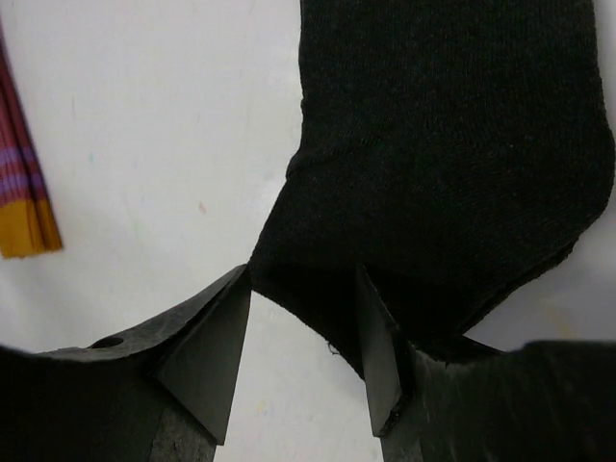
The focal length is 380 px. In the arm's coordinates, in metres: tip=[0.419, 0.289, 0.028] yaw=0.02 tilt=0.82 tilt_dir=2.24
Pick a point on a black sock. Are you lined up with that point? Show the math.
Black sock: at (452, 166)
Where the gripper would land, going straight down: (303, 275)
Error right in the image ≈ 0.051 m
Error up in the image ≈ 0.045 m
Image right, in the arm's axes = (cos(yaw), sin(yaw)) = (cos(0.02), sin(0.02)) = (1.000, 0.020)
Image up, in the arm's axes = (-sin(yaw), cos(yaw)) = (-0.020, 1.000)
Move = error right × image right + error up × image up = 0.051 × (1.000, 0.020) + 0.045 × (-0.020, 1.000) = (0.050, 0.046) m
Goal = tip + move = (0.419, 0.289) + (0.050, 0.046) = (0.469, 0.335) m
Length of the move = √(0.050² + 0.046²) = 0.068 m
Lined up (within 0.02 m)? 0.068 ≥ 0.02, so no
